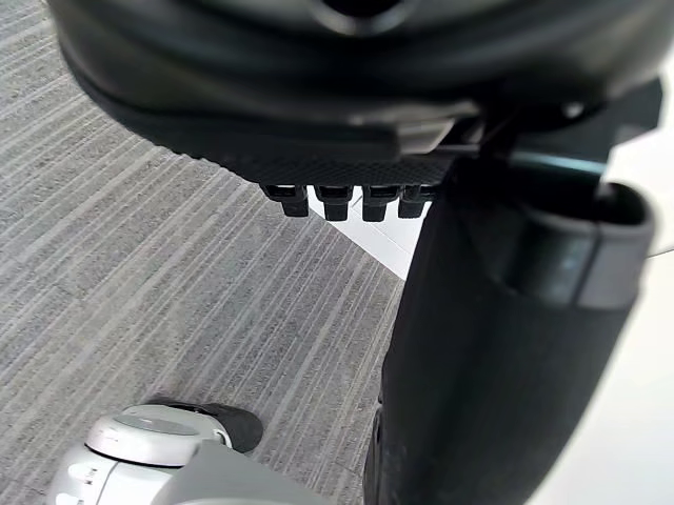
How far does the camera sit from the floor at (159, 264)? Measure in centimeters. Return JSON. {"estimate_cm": 57}
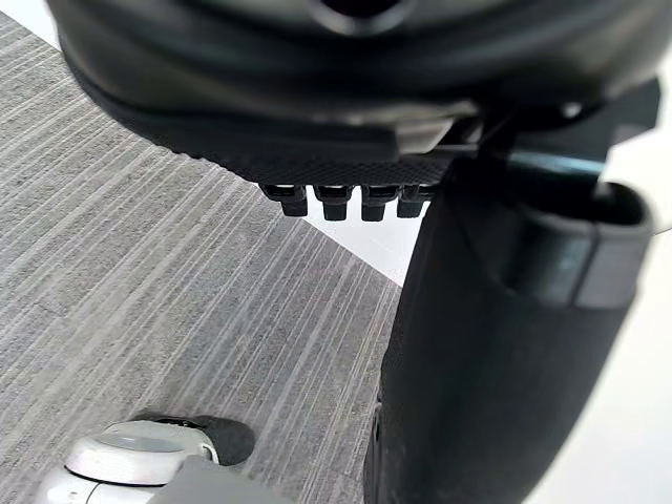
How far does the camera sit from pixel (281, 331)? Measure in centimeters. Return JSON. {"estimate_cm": 64}
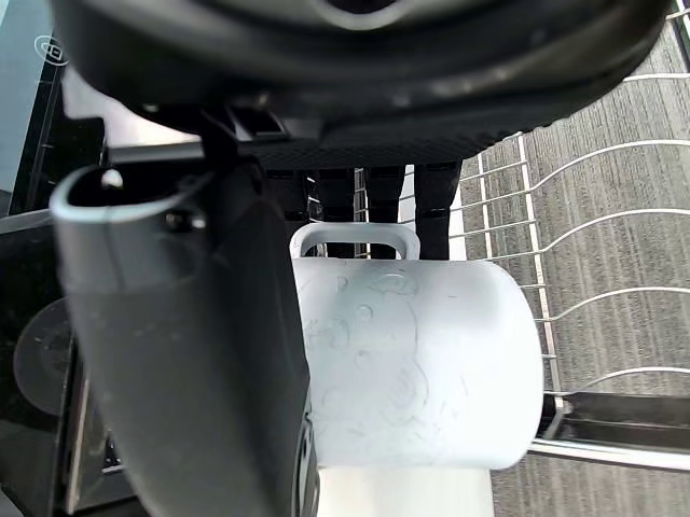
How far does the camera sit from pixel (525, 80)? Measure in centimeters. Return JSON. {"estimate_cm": 5}
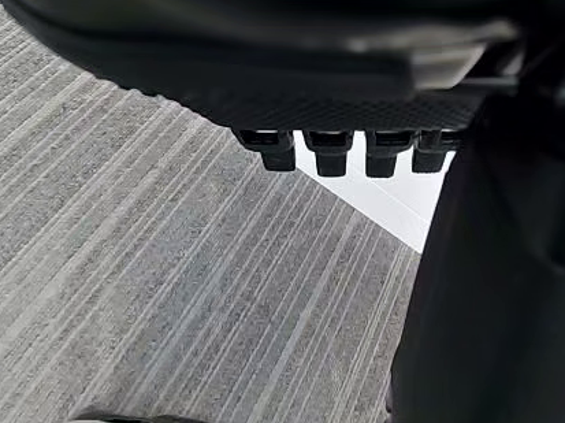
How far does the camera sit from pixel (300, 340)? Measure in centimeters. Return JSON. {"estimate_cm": 65}
